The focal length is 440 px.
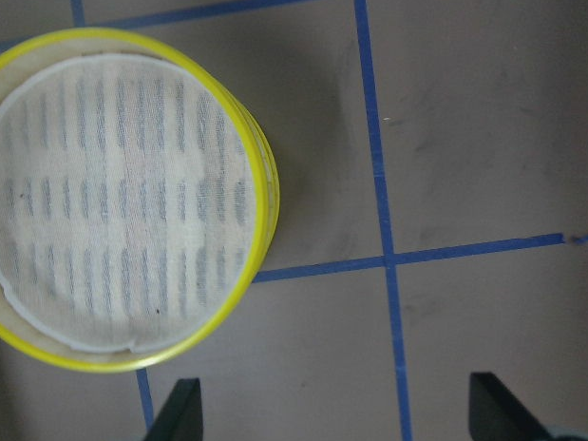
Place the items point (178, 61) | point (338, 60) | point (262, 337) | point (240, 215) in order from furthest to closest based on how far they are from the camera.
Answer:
point (262, 337)
point (338, 60)
point (240, 215)
point (178, 61)

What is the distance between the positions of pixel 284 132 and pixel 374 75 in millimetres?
91

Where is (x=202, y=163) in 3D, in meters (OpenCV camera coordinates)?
(-0.063, -0.039, 0.306)

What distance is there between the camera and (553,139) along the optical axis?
372mm

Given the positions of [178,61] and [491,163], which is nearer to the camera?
[178,61]

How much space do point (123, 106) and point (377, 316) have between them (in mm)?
273

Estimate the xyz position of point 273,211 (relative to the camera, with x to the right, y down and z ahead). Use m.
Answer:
(-0.015, -0.007, 0.326)

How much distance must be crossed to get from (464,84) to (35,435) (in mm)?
524

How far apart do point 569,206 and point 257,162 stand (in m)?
0.286

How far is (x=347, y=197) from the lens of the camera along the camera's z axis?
389 millimetres

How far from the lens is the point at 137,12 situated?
1.244 ft

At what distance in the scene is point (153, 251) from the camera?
0.322m

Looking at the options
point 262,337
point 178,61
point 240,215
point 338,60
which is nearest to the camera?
point 178,61

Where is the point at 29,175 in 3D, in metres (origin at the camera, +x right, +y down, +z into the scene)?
(-0.189, -0.032, 0.317)

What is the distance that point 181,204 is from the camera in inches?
12.32

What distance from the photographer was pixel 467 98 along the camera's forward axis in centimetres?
37.2

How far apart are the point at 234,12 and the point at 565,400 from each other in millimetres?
460

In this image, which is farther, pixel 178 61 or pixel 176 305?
pixel 176 305

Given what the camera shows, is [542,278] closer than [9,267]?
No

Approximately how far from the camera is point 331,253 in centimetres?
39.6

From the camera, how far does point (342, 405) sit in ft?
1.358

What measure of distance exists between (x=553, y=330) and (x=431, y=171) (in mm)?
184

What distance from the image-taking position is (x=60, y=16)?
15.09 inches
